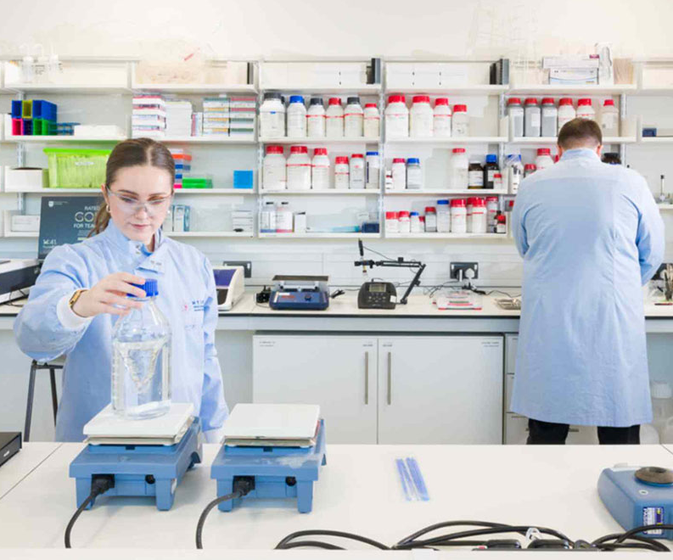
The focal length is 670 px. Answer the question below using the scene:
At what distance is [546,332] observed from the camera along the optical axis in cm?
265

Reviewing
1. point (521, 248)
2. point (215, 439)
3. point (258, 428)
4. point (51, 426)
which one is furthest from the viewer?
point (51, 426)

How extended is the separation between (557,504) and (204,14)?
3.40m

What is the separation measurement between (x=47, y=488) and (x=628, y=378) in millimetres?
2134

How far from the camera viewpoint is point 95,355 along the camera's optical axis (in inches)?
66.1

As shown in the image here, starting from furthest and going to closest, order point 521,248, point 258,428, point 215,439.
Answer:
point 521,248, point 215,439, point 258,428

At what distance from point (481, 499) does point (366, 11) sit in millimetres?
3181

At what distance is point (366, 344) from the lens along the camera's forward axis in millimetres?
3135

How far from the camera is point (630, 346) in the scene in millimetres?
2616

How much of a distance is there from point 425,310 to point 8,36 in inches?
110

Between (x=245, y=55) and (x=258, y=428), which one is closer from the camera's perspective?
(x=258, y=428)

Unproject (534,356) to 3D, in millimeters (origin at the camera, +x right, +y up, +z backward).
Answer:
(794, -308, -2697)

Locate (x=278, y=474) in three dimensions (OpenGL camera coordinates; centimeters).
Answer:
(-10, -33, -115)

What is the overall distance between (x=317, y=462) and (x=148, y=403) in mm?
433

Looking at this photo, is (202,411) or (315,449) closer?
(315,449)

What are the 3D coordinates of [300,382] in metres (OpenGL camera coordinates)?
(-0.17, -0.47, -3.14)

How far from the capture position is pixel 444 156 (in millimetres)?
3823

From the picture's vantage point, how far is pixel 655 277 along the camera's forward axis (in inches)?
142

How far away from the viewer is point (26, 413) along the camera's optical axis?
320cm

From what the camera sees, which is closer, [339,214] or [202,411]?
[202,411]

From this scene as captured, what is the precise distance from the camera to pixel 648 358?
3.76 m

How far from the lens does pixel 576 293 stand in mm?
2597

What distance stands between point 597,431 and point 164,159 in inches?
91.0
